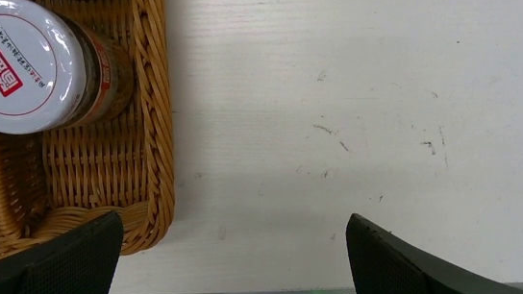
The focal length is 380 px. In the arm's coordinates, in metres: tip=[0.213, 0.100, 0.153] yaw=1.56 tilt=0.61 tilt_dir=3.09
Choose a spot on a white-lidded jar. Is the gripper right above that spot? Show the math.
White-lidded jar: at (14, 61)
Where the gripper would land: (235, 150)
Offset right in the picture ≈ -0.099 m
Offset up in the picture ≈ 0.062 m
Picture right, in the arm's axes = (cos(yaw), sin(yaw)) = (cos(1.56), sin(1.56)) = (0.011, 1.000)
Picture up, in the arm's axes = (-sin(yaw), cos(yaw)) = (-1.000, 0.011)
Move = offset right × picture right + offset up × picture up = -0.099 × (0.011, 1.000) + 0.062 × (-1.000, 0.011) = (-0.063, -0.098) m
New position = tip + move = (0.213, 0.100) + (-0.063, -0.098) = (0.150, 0.002) m
Distance to move = √((-0.063)² + (-0.098)²) = 0.117 m
Lined up (within 0.02 m)? 0.117 ≥ 0.02, so no
